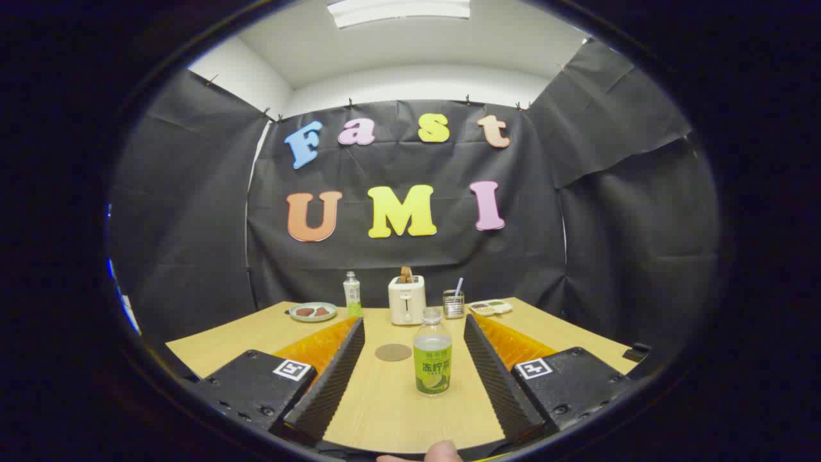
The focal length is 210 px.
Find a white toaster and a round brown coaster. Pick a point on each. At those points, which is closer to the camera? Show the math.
White toaster: pixel (406, 299), depth ≈ 63.5 cm
Round brown coaster: pixel (393, 351), depth ≈ 43.3 cm
Comparison: 43.3 < 63.5
Closer to the camera: round brown coaster
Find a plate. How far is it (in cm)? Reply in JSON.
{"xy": [312, 312], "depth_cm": 67.2}
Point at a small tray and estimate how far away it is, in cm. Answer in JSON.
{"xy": [490, 307], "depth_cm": 71.1}
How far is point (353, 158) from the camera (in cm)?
103.0
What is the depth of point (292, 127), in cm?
105.3
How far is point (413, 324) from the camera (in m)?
0.630
